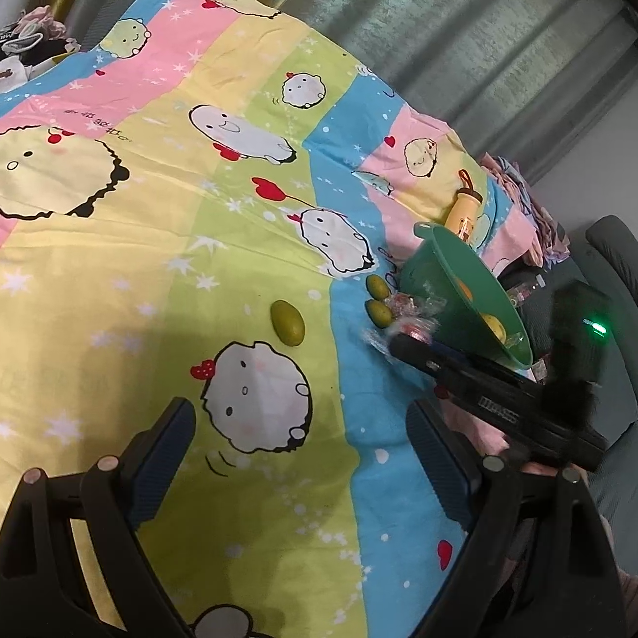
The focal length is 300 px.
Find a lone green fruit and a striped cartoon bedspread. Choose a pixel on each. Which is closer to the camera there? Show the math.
Lone green fruit: pixel (287, 323), depth ≈ 19.3 cm
Striped cartoon bedspread: pixel (107, 275), depth ≈ 14.6 cm
Compare the depths: 14.6 < 19.3
Closer: striped cartoon bedspread
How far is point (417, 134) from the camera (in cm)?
50.3
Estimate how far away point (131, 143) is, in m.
0.214
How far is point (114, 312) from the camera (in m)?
0.139
